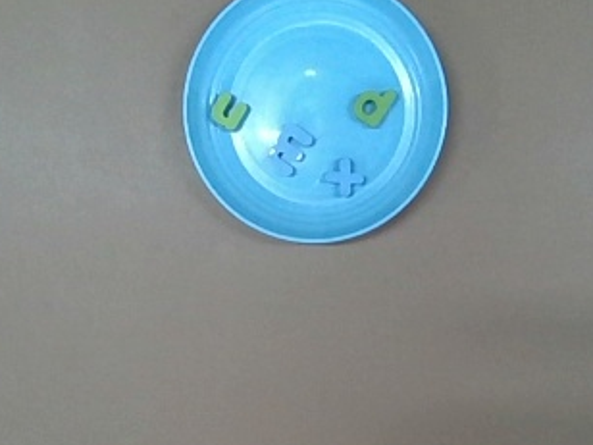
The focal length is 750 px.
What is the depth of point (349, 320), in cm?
60.5
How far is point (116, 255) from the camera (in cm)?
60.4
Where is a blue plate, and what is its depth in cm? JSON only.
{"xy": [316, 83], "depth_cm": 57.6}
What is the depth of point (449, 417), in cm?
61.3
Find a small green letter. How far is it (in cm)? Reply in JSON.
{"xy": [372, 106], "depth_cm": 57.5}
